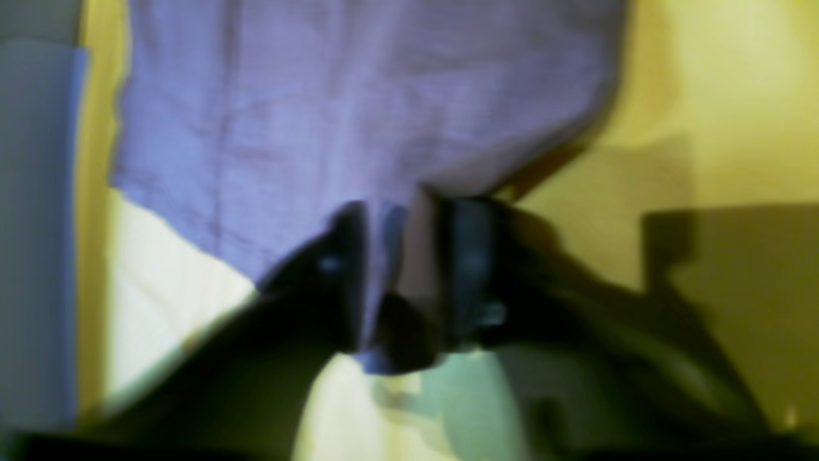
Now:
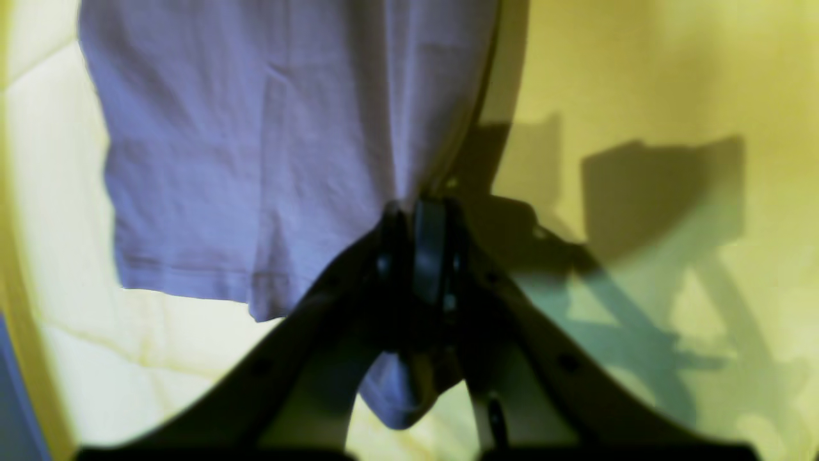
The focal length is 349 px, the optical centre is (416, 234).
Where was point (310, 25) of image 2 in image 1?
out of view
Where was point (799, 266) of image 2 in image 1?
out of view
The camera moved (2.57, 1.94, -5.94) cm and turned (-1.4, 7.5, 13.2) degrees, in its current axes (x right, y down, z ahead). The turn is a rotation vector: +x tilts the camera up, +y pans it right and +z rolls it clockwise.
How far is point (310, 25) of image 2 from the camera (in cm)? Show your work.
Match in image 1: out of view, so can't triangulate
Depth by eye ≈ 13.4 cm
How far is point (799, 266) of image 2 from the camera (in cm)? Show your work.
Match in image 1: out of view, so can't triangulate
Depth by eye ≈ 10.8 cm
